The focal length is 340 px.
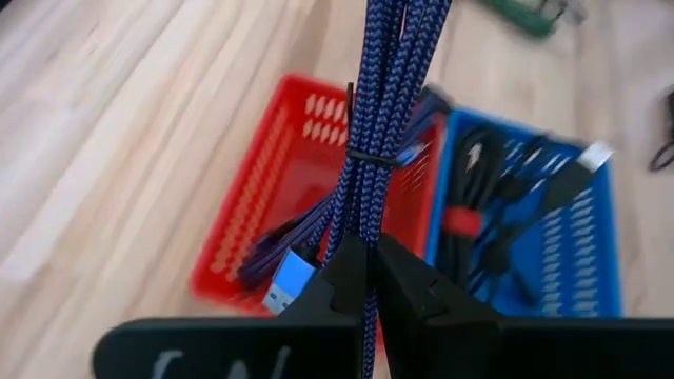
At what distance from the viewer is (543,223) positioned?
0.264 m

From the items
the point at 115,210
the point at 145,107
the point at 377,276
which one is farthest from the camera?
the point at 145,107

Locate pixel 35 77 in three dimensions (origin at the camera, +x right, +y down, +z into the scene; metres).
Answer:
(-0.244, -0.092, 0.271)

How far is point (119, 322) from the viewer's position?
209 mm

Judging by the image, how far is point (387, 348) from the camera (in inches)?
3.39

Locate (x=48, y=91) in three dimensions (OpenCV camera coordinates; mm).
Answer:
(-230, -80, 267)

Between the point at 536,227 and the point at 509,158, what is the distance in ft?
0.216

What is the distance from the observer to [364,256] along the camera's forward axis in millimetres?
87

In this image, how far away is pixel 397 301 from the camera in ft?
0.245

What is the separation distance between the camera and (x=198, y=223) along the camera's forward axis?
0.784ft

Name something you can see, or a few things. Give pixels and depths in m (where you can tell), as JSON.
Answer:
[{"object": "blue braided USB cable", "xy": [384, 95]}, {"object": "red basket", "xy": [263, 200], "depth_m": 0.237}]

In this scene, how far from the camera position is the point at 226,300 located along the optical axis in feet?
0.561

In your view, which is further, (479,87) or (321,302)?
(479,87)

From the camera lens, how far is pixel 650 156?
31.2 centimetres

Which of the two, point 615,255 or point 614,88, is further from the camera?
point 614,88

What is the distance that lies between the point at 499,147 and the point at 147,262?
0.245m

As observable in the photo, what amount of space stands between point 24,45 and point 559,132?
18.50 inches

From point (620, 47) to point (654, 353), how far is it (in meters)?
0.466
